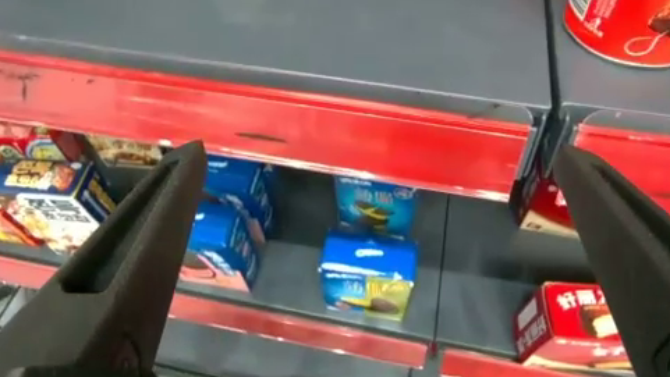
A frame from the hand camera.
Input: point (364,258) or point (116,38) nearer to camera
(1) point (116,38)
(2) point (364,258)
Output: 1
Input: Point (525,113) further away than point (290,312)?
(1) No
(2) Yes
Output: 1
Input: What's the difference between how far point (548,203) is and how far point (470,7) is from the camera?
(1) 0.10 meters
(2) 0.05 meters
(3) 0.18 meters
(4) 0.32 meters
Output: 4
Input: From the viewpoint of this shot, is point (133,121) under 0.6 meters away?
(1) No
(2) Yes
Output: 2
